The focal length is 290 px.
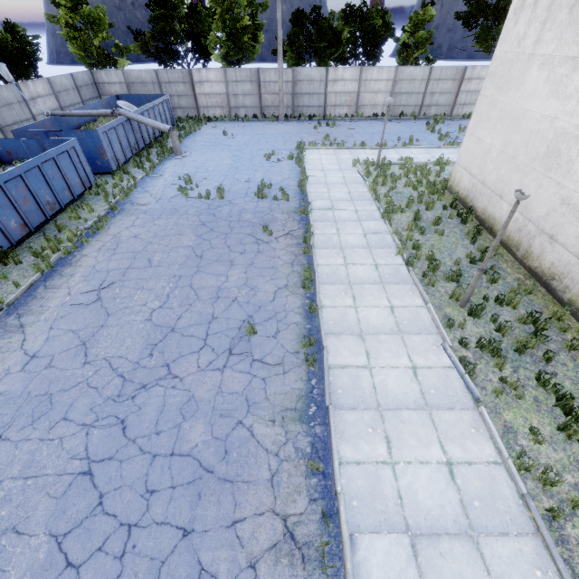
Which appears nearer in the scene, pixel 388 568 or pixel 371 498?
pixel 388 568

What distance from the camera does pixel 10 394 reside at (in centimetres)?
631

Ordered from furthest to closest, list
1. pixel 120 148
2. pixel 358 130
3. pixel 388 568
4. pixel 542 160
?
pixel 358 130, pixel 120 148, pixel 542 160, pixel 388 568

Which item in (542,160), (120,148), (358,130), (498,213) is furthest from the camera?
(358,130)

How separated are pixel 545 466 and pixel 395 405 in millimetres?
2625

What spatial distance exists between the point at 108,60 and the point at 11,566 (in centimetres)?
3532

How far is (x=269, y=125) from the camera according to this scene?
2483 centimetres

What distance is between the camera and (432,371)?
665cm

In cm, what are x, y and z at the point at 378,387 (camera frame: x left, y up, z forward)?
(-196, -216, 636)

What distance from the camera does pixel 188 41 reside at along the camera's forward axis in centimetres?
2939

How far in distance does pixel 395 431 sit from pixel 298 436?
1892 millimetres

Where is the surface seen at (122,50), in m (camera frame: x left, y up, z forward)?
(14.83, 21.26, 25.72)

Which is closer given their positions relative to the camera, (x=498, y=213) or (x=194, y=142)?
(x=498, y=213)

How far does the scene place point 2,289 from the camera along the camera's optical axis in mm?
8945

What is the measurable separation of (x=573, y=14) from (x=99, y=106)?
26.4 meters

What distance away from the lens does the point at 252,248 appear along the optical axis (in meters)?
10.6

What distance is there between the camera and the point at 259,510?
4719 mm

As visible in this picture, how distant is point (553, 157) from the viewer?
27.7 feet

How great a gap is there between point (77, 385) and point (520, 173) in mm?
14166

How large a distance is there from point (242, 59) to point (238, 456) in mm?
30207

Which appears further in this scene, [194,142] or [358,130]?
[358,130]

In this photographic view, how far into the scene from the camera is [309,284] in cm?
855

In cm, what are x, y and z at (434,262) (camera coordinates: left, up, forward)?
(-491, 90, 978)
